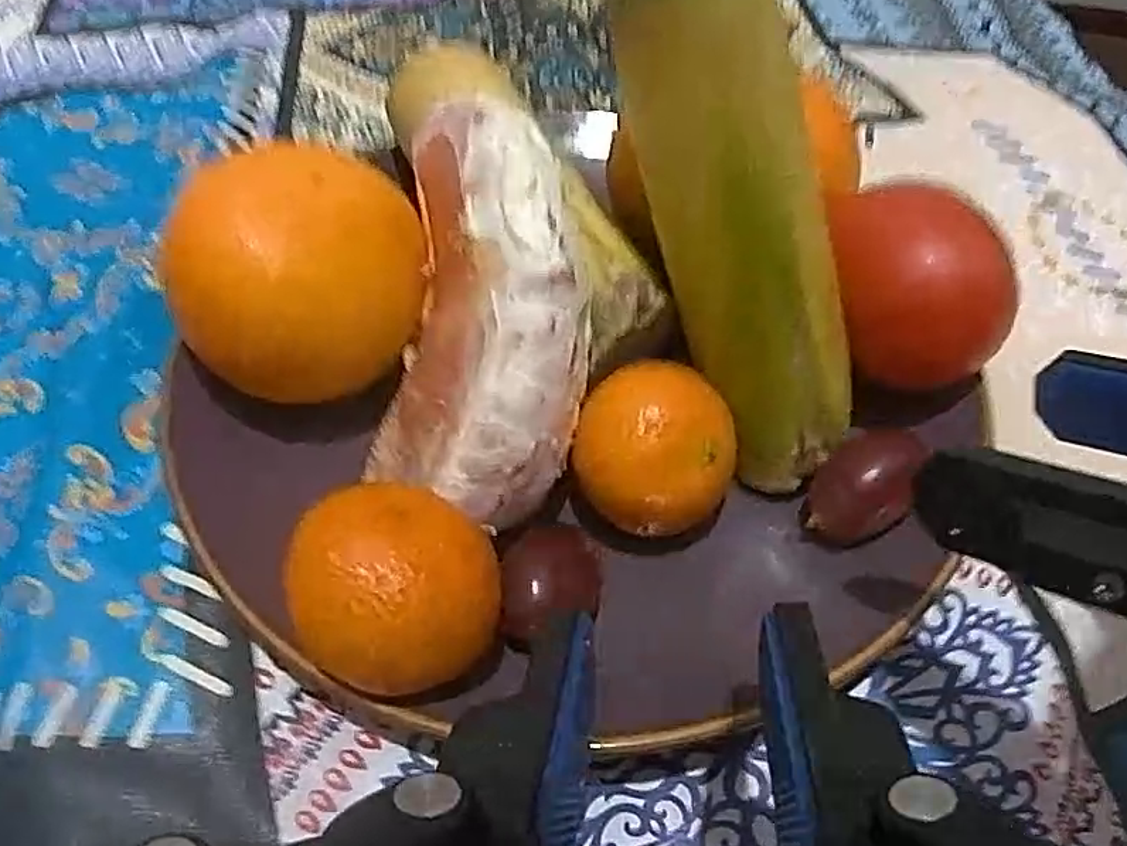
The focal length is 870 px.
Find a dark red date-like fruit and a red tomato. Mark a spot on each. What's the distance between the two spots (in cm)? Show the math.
Dark red date-like fruit: pixel (861, 491), depth: about 17.8 cm
Red tomato: pixel (932, 292), depth: about 18.5 cm
Gap in the image plane: about 4.6 cm
Depth gap = 18.5 - 17.8 = 0.7 cm
Distance = sqrt(gap in the image plane^2 + depth gap^2) = sqrt(4.6^2 + 0.7^2) = 4.7 cm
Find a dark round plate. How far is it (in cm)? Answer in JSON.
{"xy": [247, 465], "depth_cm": 17.2}
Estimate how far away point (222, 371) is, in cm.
16.8
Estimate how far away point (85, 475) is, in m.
0.159
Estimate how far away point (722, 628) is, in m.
0.170
